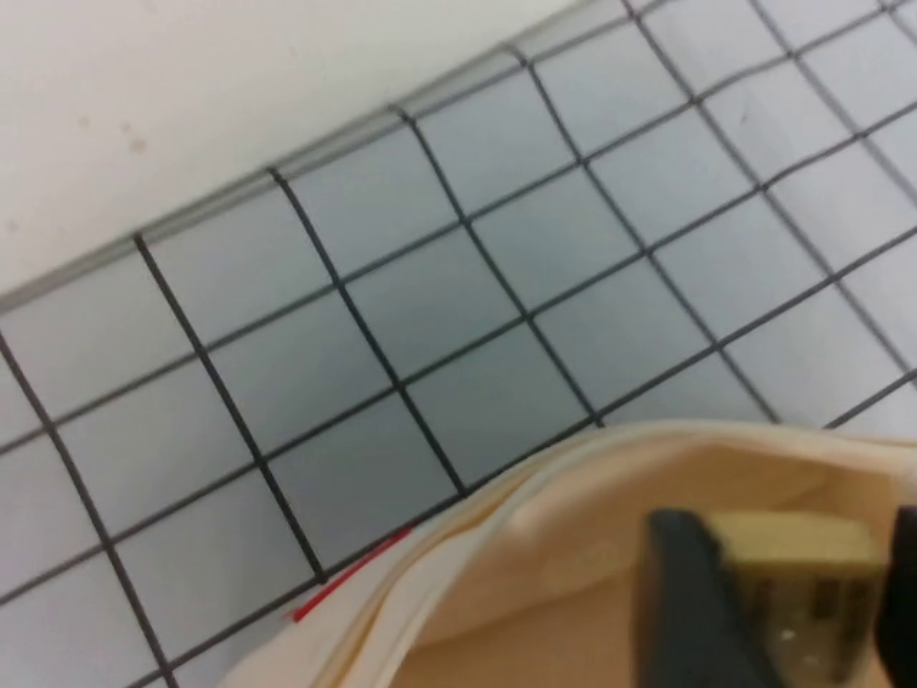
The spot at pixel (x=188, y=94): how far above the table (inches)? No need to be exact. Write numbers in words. two inches
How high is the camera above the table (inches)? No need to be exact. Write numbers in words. eleven inches
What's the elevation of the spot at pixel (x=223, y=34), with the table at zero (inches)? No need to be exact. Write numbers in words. three inches
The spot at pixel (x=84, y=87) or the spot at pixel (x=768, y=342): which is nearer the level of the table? the spot at pixel (x=768, y=342)
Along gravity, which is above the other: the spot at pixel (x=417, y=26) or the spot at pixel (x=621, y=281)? the spot at pixel (x=417, y=26)
